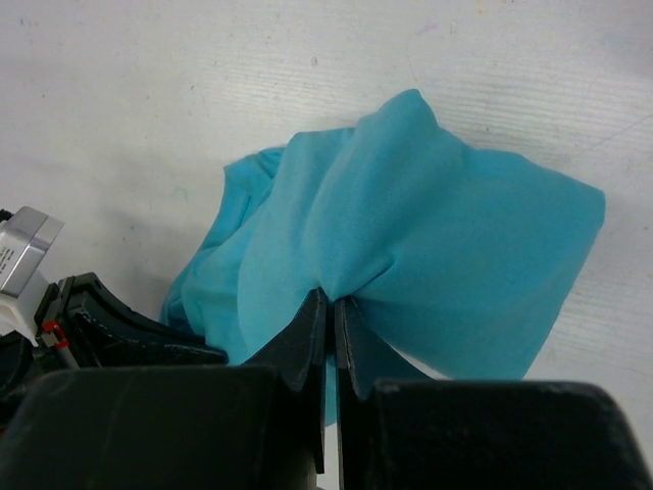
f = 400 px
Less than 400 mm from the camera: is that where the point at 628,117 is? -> Yes.
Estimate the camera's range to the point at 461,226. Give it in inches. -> 6.3 in.
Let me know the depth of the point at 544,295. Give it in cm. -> 16.7 cm.
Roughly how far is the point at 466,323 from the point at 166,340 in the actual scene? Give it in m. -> 0.235 m.
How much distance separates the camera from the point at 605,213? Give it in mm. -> 229 mm.
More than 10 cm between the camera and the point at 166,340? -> Yes.
